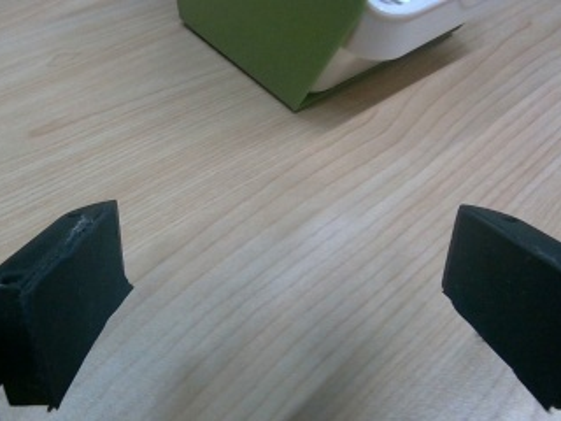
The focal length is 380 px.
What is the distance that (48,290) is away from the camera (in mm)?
62

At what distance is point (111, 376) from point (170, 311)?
27mm

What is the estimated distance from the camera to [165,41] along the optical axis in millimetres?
233

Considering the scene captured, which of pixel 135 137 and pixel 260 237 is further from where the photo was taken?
pixel 135 137

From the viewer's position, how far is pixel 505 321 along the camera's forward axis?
7.8cm

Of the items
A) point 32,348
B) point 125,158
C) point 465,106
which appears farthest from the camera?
point 465,106

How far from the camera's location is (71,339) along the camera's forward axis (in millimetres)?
70

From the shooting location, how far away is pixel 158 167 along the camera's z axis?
0.170 m

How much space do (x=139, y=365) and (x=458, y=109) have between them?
194 millimetres

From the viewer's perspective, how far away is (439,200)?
16.8 centimetres

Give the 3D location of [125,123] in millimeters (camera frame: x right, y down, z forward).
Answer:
(-79, -44, 186)

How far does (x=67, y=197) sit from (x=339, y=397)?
0.434ft

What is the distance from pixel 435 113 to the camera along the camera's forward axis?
204mm

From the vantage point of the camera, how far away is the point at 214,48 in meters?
0.230

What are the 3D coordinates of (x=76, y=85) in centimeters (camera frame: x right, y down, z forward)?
(-11.5, -7.0, 20.2)

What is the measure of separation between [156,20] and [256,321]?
218mm

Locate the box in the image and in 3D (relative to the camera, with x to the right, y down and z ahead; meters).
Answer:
[276, 44], at (-0.002, -0.078, 0.179)

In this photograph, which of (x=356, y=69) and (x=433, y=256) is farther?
(x=356, y=69)
